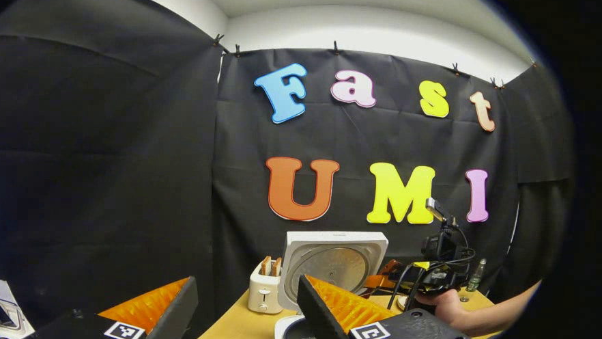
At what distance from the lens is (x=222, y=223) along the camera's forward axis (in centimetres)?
88.7

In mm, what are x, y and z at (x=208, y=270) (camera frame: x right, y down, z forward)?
(-399, 517, 818)

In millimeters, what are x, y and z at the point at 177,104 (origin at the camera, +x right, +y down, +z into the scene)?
(-453, -296, 701)

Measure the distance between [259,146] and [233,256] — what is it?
0.58 metres

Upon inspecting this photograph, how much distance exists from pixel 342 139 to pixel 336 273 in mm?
672

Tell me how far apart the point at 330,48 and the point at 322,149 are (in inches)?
25.15

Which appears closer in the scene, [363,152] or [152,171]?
[152,171]

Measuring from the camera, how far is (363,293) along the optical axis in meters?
0.42

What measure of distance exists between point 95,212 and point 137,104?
41.2cm

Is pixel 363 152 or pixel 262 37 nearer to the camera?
pixel 363 152

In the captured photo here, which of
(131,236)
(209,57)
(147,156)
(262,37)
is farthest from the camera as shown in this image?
(262,37)

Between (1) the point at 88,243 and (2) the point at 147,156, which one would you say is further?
(2) the point at 147,156

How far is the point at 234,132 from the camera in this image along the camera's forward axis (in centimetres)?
93.4

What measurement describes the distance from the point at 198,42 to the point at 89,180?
0.81 metres

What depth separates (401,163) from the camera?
0.92m

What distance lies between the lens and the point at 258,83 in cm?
97.9

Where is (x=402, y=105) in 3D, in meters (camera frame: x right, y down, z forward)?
(0.503, -0.350, 0.936)

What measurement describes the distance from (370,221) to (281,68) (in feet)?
2.99

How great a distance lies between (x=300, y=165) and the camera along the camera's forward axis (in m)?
0.93

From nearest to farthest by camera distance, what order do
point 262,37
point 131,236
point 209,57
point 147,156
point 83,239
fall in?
point 83,239, point 131,236, point 147,156, point 209,57, point 262,37

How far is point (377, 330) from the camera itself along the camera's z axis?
0.07 metres

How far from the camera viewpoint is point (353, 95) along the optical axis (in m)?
0.96

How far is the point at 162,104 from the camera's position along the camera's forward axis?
0.63 meters
